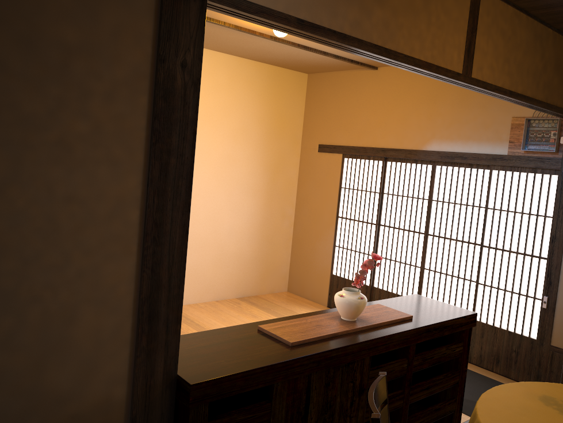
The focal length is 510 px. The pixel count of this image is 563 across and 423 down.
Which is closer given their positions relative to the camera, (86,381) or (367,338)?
(86,381)

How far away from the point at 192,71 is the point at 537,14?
2.82 meters

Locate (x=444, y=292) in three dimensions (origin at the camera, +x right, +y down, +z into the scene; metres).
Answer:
(1.73, 0.86, 5.45)

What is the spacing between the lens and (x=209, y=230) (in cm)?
630

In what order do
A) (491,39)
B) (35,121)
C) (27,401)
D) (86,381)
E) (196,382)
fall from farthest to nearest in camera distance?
(491,39) → (196,382) → (86,381) → (27,401) → (35,121)

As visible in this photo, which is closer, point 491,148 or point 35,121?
point 35,121

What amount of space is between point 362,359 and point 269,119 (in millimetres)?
4469

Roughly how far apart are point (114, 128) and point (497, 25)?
8.81 feet

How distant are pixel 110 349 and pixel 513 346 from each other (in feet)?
13.7

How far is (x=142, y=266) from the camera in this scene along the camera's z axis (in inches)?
74.9

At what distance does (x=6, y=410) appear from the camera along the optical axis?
1.68 metres

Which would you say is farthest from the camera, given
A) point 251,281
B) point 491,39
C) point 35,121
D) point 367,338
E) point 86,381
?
point 251,281

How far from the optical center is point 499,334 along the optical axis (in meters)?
4.96

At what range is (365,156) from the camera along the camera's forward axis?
622 cm

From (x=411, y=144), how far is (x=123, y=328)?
4.47 meters

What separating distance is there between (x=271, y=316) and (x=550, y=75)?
3862 mm

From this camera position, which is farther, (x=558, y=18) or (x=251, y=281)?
(x=251, y=281)

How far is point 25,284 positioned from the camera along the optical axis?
5.45ft

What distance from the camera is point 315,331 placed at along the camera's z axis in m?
2.67

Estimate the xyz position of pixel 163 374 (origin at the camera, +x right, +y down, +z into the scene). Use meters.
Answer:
(-0.46, 0.64, 2.02)

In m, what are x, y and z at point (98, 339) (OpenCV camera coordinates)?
(-0.66, 0.46, 1.85)

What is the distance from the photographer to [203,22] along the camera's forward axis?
192cm

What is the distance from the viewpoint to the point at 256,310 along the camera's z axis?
6265mm
